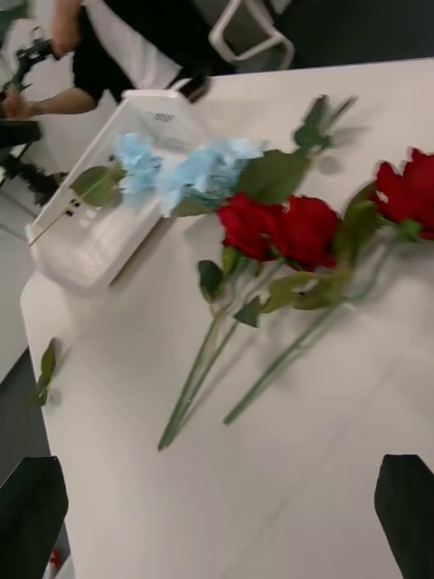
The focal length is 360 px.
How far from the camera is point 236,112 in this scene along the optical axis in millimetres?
656

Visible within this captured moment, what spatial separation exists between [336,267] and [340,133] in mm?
220

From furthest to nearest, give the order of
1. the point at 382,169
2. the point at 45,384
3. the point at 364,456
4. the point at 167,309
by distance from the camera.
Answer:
the point at 45,384 → the point at 167,309 → the point at 382,169 → the point at 364,456

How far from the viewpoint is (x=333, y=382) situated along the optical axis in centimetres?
31.4

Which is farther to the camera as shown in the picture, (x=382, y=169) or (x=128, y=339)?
(x=128, y=339)

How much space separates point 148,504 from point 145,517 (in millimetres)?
12

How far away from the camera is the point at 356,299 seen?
0.34 meters

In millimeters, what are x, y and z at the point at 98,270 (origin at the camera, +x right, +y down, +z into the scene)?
(-224, -41, 696)

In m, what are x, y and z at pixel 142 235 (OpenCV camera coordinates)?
(-0.120, -0.095, 0.610)

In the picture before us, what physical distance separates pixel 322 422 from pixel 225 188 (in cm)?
28.1

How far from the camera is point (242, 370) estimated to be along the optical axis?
0.38 metres

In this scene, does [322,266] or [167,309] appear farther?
[167,309]

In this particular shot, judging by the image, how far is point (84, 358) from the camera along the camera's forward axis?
601 millimetres

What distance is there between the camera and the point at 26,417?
7.161 feet

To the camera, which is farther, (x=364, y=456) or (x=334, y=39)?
(x=334, y=39)

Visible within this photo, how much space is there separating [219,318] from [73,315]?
15.13 inches

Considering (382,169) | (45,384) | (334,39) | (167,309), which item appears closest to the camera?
(382,169)

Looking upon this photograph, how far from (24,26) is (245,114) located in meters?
1.99

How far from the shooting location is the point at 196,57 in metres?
1.19

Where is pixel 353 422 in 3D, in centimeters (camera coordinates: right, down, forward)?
(11.5, 10.8, 28.8)

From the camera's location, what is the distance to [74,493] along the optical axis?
1.519 ft

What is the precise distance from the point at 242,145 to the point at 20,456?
2273mm

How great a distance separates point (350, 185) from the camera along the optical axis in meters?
0.40
